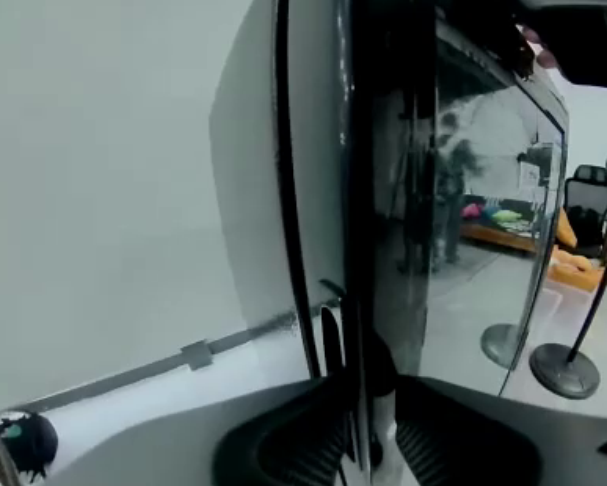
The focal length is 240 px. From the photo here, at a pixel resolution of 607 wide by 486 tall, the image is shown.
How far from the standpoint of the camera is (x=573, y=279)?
0.826 metres

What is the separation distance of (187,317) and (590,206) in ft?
9.319

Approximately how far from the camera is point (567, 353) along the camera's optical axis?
0.624 meters

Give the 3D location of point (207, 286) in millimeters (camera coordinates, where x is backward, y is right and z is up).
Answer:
(-683, -277, -119)

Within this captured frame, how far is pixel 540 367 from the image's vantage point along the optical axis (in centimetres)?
65.2

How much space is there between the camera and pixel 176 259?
2.046 ft

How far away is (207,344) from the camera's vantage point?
0.738 meters

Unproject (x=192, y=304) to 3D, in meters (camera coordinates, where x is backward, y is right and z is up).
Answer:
(-0.678, -0.328, -0.171)

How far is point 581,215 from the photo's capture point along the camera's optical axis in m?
1.154

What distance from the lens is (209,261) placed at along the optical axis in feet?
2.185

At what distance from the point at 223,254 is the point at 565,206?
2.638 m

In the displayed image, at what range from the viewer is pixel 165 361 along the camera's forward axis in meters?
0.687

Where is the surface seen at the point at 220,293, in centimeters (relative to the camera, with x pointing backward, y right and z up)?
(-70.6, -25.0, -14.6)

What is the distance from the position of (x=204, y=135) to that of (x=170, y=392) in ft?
2.341

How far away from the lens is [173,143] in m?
0.545
